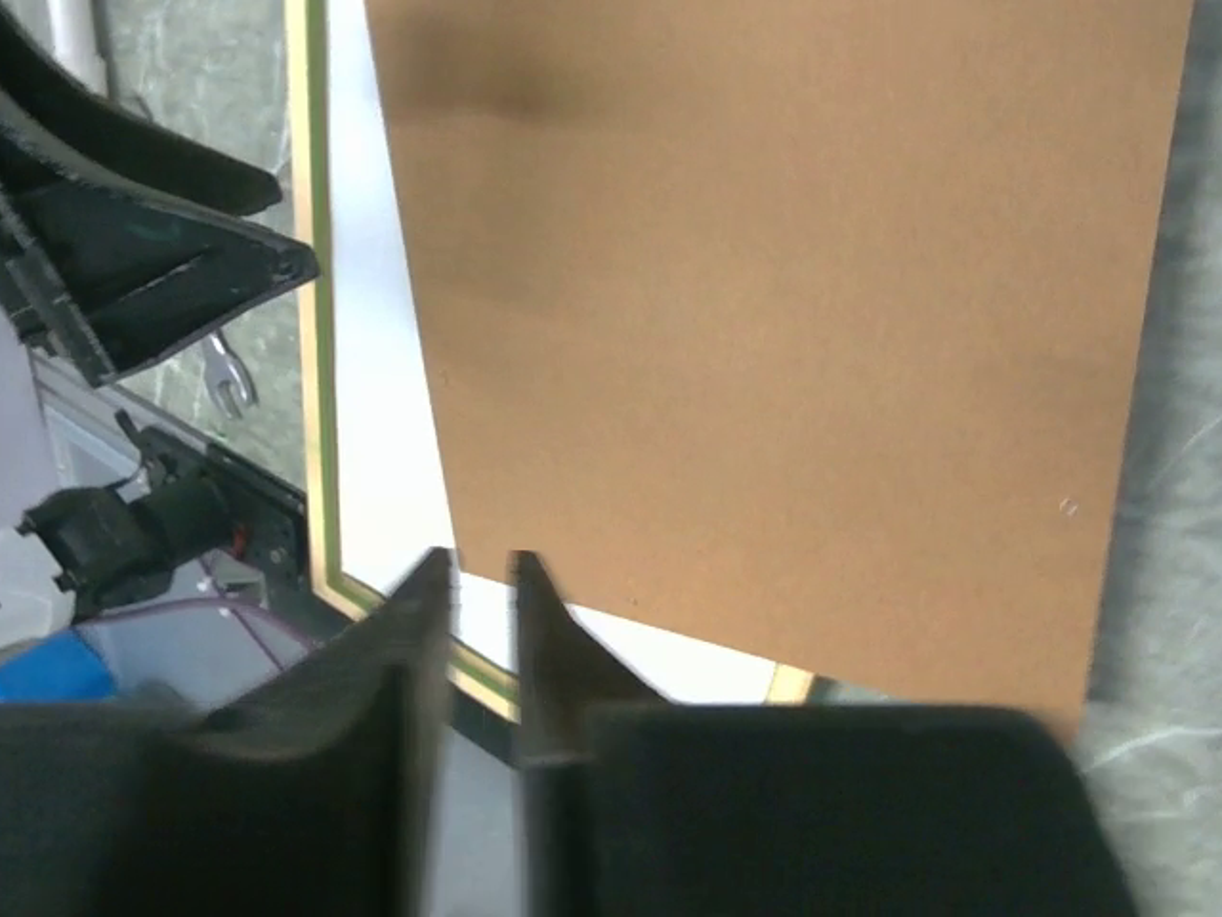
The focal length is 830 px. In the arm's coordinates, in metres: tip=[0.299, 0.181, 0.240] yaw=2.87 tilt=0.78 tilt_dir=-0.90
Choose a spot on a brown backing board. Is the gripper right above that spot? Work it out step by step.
Brown backing board: pixel (781, 211)
Going straight down, the gripper lands at: (864, 309)
Offset right in the image: about -0.036 m
Offset up in the image: about 0.031 m
Image right, in the arm's axes = (cos(yaw), sin(yaw)) = (cos(2.87), sin(2.87)) = (-0.963, 0.268)
Image up, in the arm's axes = (-sin(yaw), cos(yaw)) = (-0.268, -0.963)
Move = offset right * image right + offset up * image up = -0.036 * (-0.963, 0.268) + 0.031 * (-0.268, -0.963) = (0.026, -0.040) m
New position = tip + move = (0.299, 0.181) + (0.026, -0.040) = (0.325, 0.141) m
Length of the move = sqrt(0.026^2 + (-0.040)^2) = 0.048 m
Lined up (within 0.02 m)? 0.048 >= 0.02, so no
